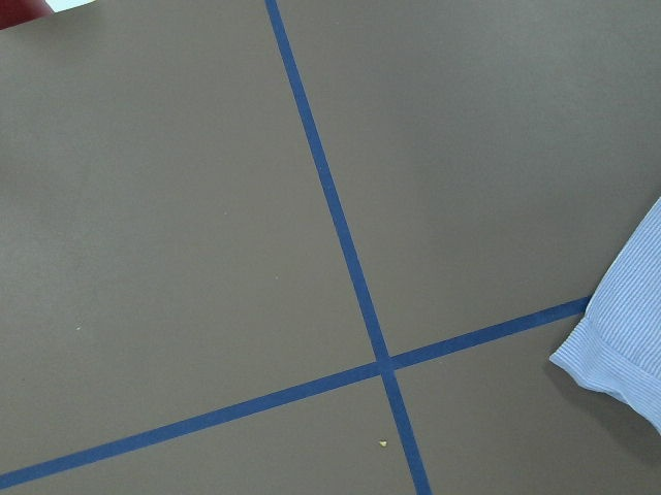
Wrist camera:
Operator: In terms of depth, which comes first from the camera: the point at column 175, row 32 or the point at column 575, row 469? Answer in a sentence.
Robot: In this photo, of the point at column 175, row 32 and the point at column 575, row 469, the one closer to the camera is the point at column 575, row 469.
Operator: In terms of depth, which comes first from the camera: the point at column 208, row 46 or the point at column 39, row 438? Answer in a sentence.
Robot: In this photo, of the point at column 208, row 46 and the point at column 39, row 438, the one closer to the camera is the point at column 39, row 438.
Operator: What's the depth to the point at column 305, row 176? Report lengths in inches. Answer in a sentence.
Robot: Along the camera's viewing axis, the point at column 305, row 176 is 15.4 in out.
